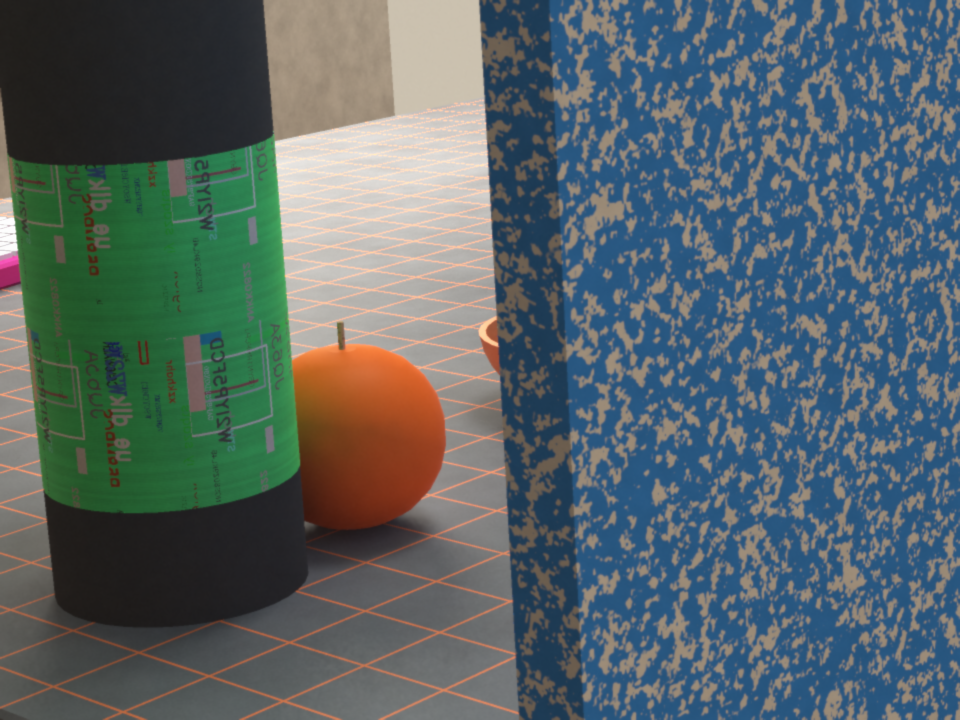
[request] What distance is the surface at [425, 237] from the camera at?
A. 138.1 cm
B. 38.0 cm
C. 72.4 cm
[reply] A. 138.1 cm
[request] What distance is the surface at [790, 686] from the camera at?
A. 59.2 cm
B. 31.5 cm
[reply] A. 59.2 cm
[request] depth of the surface at [87, 392]
A. 76.5 cm
B. 136.5 cm
[reply] A. 76.5 cm
[request] I'm wondering how far the surface at [425, 237] is from the surface at [87, 392].
A. 37.2 cm
B. 62.9 cm
[reply] B. 62.9 cm
[request] Report the point-to-point distance between the surface at [316, 117] and the surface at [790, 686].
A. 585.4 cm
B. 1115.6 cm
C. 307.2 cm
D. 2126.1 cm
[reply] A. 585.4 cm
